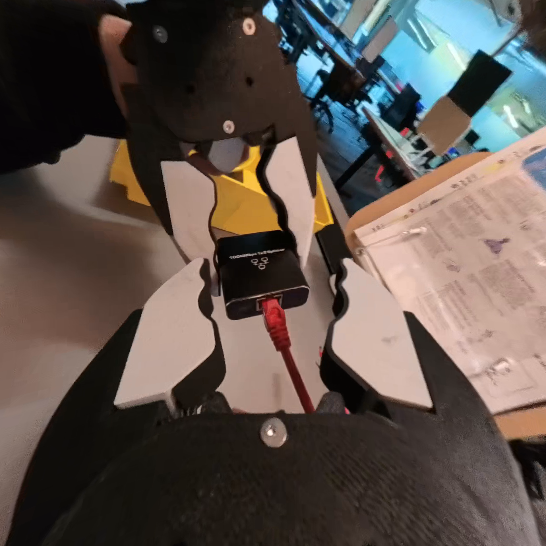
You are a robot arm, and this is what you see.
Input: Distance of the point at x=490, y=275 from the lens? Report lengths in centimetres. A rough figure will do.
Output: 29cm
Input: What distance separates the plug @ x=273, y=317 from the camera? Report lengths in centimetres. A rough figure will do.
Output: 13cm
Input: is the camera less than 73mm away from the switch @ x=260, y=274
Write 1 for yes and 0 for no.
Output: 0
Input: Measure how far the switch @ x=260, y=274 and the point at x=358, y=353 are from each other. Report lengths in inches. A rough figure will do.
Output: 3in
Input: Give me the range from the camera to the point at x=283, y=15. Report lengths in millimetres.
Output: 3491mm
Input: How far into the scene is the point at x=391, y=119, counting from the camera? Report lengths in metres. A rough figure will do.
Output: 3.86m
